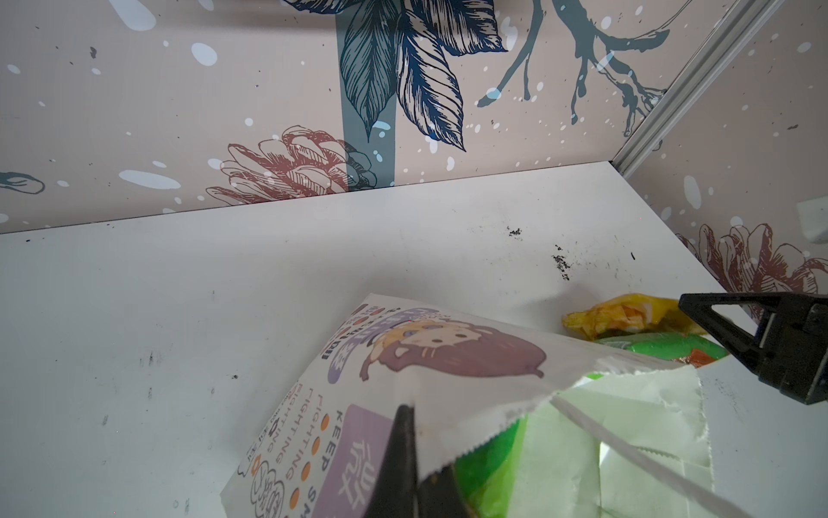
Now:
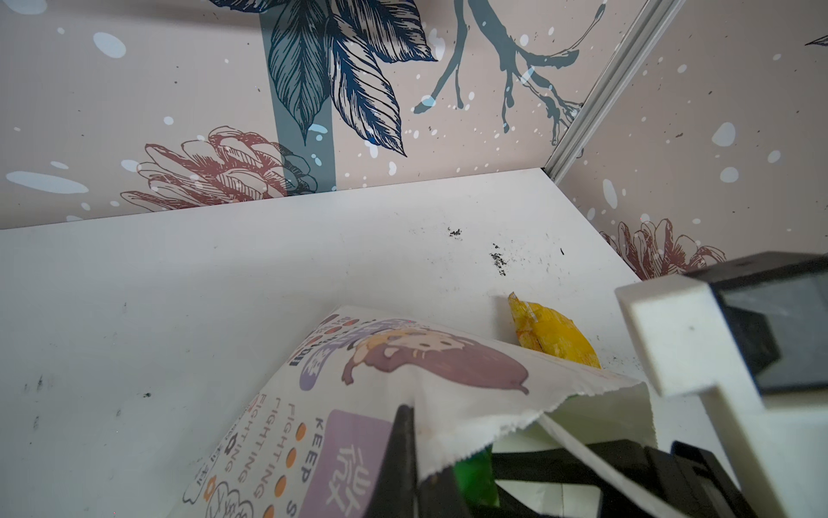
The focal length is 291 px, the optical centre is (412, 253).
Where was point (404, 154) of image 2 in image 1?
[463, 149]
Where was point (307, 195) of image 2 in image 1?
[367, 190]
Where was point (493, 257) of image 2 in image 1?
[556, 259]
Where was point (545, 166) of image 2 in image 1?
[613, 159]
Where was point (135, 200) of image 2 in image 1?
[217, 194]
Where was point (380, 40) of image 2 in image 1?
[450, 33]
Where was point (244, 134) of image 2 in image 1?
[313, 133]
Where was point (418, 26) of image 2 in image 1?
[491, 15]
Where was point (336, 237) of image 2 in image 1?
[396, 234]
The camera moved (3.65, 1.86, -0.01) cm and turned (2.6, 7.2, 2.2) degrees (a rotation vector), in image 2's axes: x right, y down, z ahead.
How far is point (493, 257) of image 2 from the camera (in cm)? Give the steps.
Same point in image 1: (556, 259)
Lens distortion: small
Corrected for the turn = (556, 259) rotated by (-2.6, -7.2, -2.2) degrees = (513, 267)
Shift in x = 513 - 493 = 20 px
Pixels from centre = 513 - 412 = 101 px
Depth = (focal length * move right - pixels from centre * move ahead) / shift = (291 * 3.65 - 101 * (-0.01)) / 20 = (1062.15 - (-1.01)) / 20 = 1063.16 / 20 = 53.2 cm
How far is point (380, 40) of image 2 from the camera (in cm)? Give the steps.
Same point in image 1: (450, 33)
Lens distortion: small, but non-square pixels can throw off triangulation
Depth: about 41.4 cm
